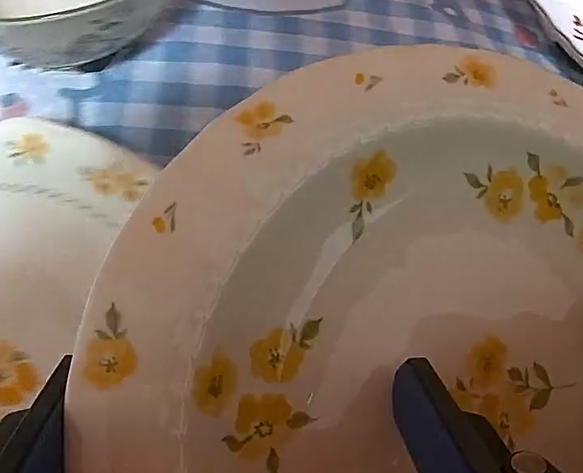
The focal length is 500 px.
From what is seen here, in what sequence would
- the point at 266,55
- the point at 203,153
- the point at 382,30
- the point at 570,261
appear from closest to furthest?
the point at 203,153, the point at 570,261, the point at 266,55, the point at 382,30

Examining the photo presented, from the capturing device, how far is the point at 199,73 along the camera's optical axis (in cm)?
24.5

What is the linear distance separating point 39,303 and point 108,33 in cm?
11.5

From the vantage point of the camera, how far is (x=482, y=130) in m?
0.13

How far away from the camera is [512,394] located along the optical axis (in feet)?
0.43

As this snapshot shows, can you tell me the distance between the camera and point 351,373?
0.12 meters

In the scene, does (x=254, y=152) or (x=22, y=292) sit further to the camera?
(x=22, y=292)

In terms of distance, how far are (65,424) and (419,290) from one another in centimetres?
9.5

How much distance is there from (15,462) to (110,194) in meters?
0.13

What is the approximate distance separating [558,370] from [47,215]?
194mm

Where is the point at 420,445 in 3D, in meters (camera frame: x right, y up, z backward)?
(0.029, -0.045, -0.099)

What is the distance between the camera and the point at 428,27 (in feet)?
0.96

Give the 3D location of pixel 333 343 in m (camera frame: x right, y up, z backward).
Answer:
(0.011, -0.027, -0.124)

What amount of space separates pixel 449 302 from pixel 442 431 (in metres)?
0.05

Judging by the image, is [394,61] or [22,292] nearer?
[394,61]

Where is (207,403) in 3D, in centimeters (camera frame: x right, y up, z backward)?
(-1.7, -3.5, -9.9)

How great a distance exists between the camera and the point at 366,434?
12.0 centimetres

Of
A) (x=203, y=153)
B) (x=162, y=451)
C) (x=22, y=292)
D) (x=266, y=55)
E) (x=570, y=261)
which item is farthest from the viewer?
(x=266, y=55)

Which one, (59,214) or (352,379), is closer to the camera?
(352,379)

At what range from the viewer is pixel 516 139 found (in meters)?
0.13

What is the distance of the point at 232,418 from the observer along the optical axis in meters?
0.10

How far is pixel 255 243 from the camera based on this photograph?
10.7cm

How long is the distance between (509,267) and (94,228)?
0.494ft
